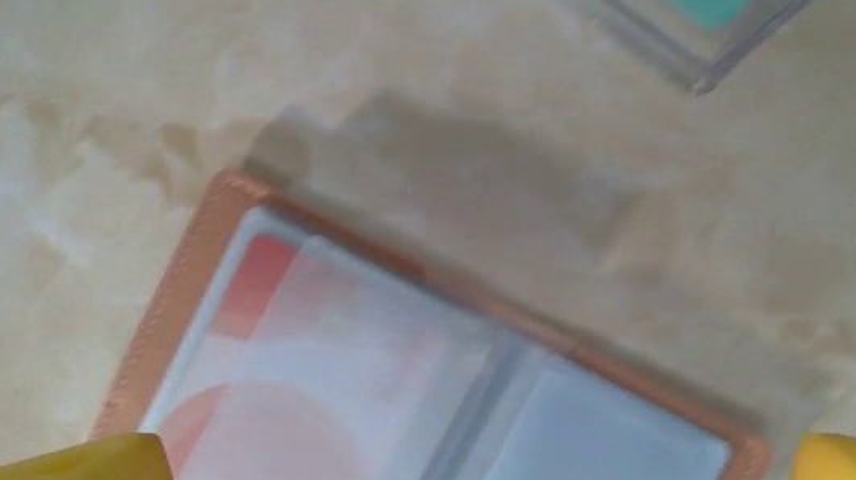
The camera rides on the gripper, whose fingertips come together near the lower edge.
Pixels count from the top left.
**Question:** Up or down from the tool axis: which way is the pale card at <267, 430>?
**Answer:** The gripper should go down.

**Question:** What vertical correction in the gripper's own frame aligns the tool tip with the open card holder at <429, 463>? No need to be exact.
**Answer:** It's 5 centimetres down.

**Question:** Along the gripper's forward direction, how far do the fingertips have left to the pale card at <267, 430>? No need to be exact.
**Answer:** That'd be 5 centimetres.

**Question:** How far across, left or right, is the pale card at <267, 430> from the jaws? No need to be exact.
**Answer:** That's 5 centimetres left.

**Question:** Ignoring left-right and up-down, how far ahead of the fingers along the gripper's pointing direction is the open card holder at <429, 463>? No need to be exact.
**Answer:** 5 centimetres more.

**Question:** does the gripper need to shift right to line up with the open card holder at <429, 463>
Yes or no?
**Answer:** no

